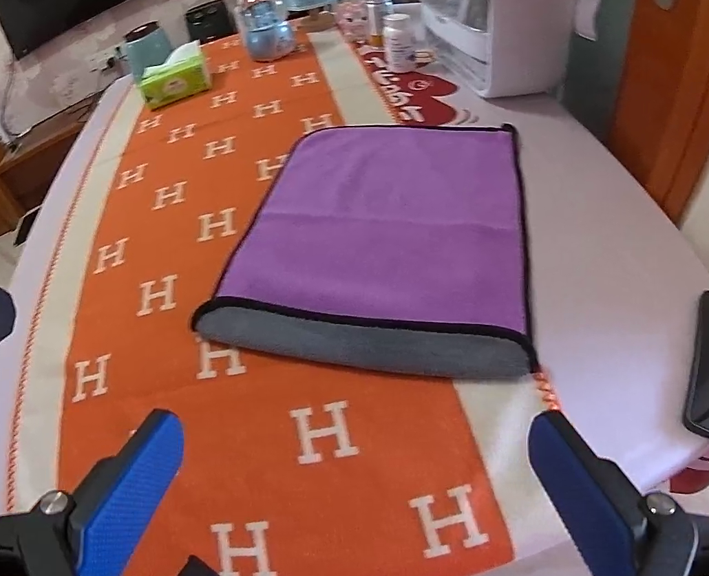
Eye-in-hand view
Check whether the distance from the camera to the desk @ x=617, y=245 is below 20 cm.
no
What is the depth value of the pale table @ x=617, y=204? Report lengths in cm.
around 42.1 cm
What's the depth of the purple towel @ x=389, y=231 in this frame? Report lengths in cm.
around 42.4 cm
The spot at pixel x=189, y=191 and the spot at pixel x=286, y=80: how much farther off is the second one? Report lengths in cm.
around 17.3 cm
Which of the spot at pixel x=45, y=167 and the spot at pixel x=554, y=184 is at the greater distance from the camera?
the spot at pixel x=45, y=167
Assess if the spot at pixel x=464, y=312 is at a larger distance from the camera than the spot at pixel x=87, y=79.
no
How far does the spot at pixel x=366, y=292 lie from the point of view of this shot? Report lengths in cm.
around 38.0 cm
